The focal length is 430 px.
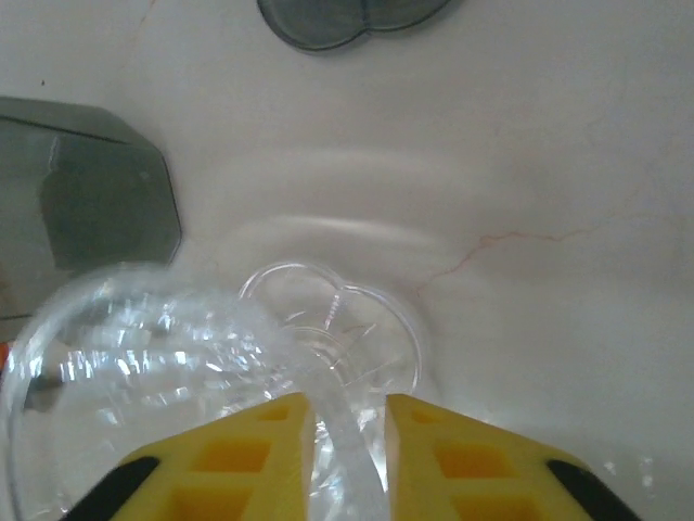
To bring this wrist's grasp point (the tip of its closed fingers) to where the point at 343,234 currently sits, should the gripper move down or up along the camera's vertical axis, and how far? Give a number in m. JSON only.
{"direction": "up", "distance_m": 0.043}

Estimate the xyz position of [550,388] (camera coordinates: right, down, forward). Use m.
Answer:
(0.068, 0.042, 0.139)

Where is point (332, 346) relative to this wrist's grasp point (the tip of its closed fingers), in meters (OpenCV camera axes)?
(-0.006, 0.000, 0.071)

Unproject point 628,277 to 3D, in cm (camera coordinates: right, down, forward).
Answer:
(8.5, 0.5, 12.7)

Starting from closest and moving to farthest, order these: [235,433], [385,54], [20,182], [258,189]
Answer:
[235,433] < [20,182] < [385,54] < [258,189]

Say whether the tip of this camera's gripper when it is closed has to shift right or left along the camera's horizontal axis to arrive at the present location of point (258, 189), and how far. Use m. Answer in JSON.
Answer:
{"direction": "left", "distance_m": 0.035}

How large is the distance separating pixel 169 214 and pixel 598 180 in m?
0.16

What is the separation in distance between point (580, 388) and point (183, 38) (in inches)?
7.67

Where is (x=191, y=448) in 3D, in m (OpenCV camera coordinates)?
(-0.024, 0.029, 0.066)

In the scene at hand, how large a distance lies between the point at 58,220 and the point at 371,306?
0.11 meters

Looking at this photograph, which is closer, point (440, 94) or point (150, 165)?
point (440, 94)

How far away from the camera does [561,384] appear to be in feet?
0.45

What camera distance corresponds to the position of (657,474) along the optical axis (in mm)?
132

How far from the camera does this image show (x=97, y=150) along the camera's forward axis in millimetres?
145

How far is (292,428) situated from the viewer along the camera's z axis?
73mm

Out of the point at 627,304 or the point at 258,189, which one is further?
the point at 258,189

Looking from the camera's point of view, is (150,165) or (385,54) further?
(150,165)

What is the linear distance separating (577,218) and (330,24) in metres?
0.10

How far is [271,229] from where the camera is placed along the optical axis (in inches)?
6.62

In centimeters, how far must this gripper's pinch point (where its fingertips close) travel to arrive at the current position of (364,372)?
6.8

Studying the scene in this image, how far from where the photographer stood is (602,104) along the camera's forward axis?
0.12 meters

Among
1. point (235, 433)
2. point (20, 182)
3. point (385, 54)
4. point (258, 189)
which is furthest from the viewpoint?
point (258, 189)

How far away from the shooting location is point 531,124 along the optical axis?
0.429 ft

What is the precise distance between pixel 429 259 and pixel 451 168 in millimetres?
31

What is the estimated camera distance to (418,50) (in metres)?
0.14

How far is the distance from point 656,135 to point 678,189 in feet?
0.06

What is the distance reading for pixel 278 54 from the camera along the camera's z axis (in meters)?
0.16
